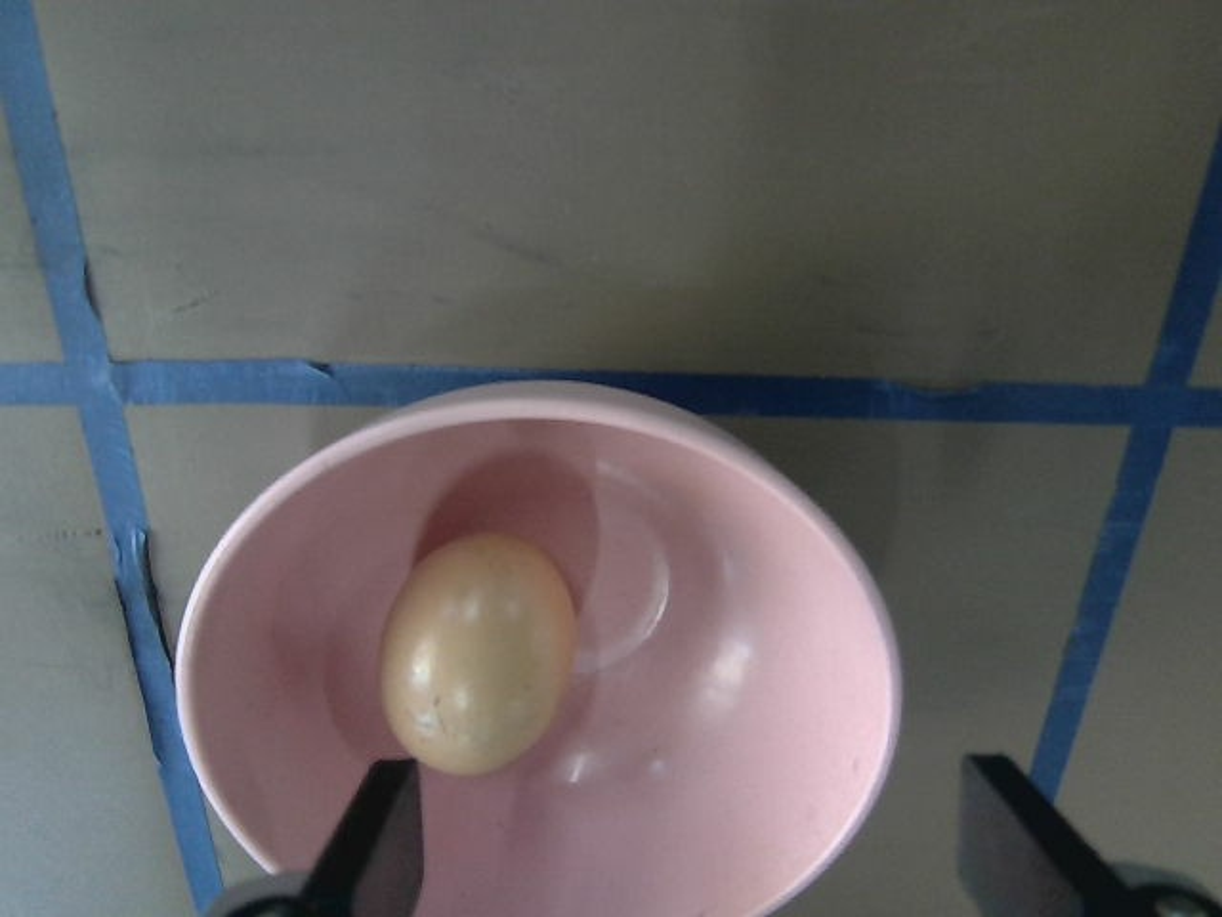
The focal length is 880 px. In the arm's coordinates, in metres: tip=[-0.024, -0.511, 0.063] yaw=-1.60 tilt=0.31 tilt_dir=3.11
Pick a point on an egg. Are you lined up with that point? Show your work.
Egg: at (482, 625)
Going straight down, the gripper lands at: (667, 608)
Gap right in the picture: about -0.040 m
Gap up in the picture: about 0.012 m
Picture right, in the arm's axes = (cos(yaw), sin(yaw)) = (cos(-1.60), sin(-1.60)) = (-0.029, -1.000)
Picture up, in the arm's axes = (-sin(yaw), cos(yaw)) = (1.000, -0.029)
Move = gap right * picture right + gap up * picture up = -0.040 * (-0.029, -1.000) + 0.012 * (1.000, -0.029) = (0.013, 0.040) m
Goal = tip + move = (-0.024, -0.511) + (0.013, 0.040) = (-0.011, -0.471) m
Distance to move = sqrt(0.013^2 + 0.040^2) = 0.042 m
Lined up (within 0.02 m)? 0.042 >= 0.02, so no
